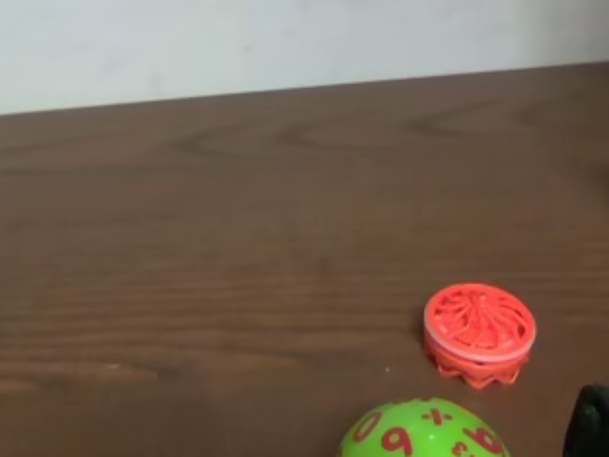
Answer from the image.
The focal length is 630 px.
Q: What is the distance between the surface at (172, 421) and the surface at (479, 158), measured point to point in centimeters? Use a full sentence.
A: The direct distance between the surface at (172, 421) and the surface at (479, 158) works out to 30.5 cm.
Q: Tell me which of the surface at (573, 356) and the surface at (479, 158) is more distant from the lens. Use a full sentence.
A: Of the surface at (573, 356) and the surface at (479, 158), the one with the larger depth is the surface at (479, 158).
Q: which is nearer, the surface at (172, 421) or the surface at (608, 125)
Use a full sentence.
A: From the camera's viewpoint, the closer of the surface at (172, 421) and the surface at (608, 125) is the surface at (172, 421).
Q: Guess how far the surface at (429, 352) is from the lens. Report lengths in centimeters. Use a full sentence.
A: The camera depth at the surface at (429, 352) is 31.9 cm.
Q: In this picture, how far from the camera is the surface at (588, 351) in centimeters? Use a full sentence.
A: Judging by eye, the surface at (588, 351) is 32.8 cm from the camera.
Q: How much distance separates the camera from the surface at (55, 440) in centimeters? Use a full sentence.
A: The surface at (55, 440) sits 28.9 cm from the camera.
